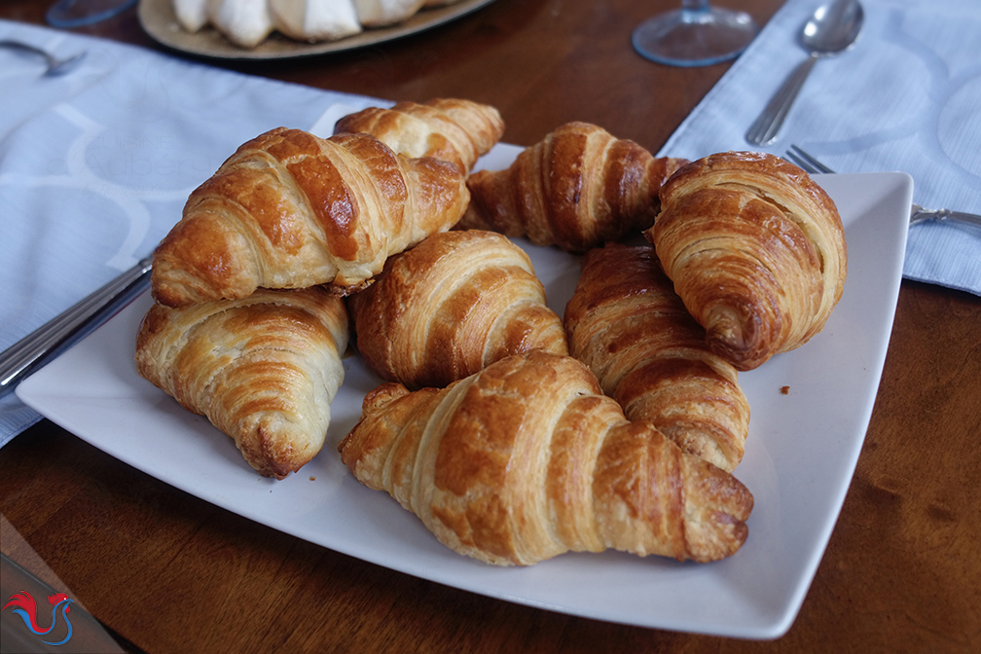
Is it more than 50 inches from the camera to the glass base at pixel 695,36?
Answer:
no
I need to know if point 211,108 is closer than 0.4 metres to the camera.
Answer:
no
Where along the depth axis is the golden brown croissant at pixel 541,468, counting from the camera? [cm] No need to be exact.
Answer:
about 32 centimetres
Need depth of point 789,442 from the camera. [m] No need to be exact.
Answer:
about 0.35 metres
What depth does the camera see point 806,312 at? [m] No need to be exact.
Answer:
about 0.36 metres
